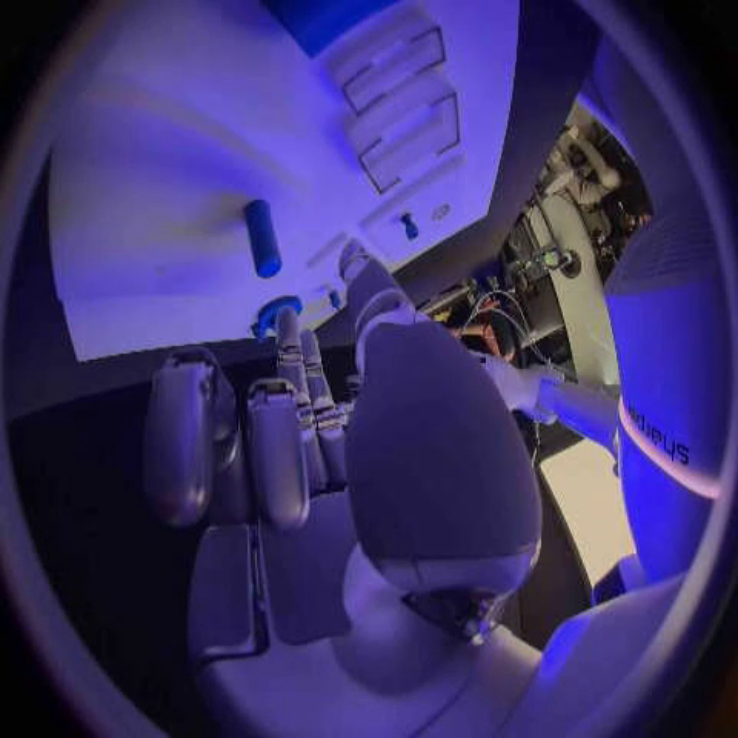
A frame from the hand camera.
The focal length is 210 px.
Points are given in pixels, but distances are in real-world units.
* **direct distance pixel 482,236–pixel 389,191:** 30 centimetres
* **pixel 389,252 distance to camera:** 26 centimetres
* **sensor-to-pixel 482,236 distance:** 34 centimetres
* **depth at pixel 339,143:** 10 centimetres
